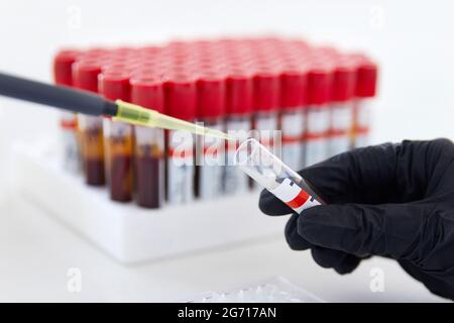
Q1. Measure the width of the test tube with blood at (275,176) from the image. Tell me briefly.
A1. Close to 1.5 cm.

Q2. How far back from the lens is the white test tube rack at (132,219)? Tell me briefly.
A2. Roughly 59.2 cm.

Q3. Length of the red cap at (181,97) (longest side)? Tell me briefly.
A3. 2.6 cm, roughly.

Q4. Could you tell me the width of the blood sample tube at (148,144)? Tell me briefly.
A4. The blood sample tube at (148,144): about 1.7 cm.

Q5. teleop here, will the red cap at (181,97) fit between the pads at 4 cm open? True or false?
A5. True.

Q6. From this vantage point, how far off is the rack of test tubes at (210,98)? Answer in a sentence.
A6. That's 60.4 cm.

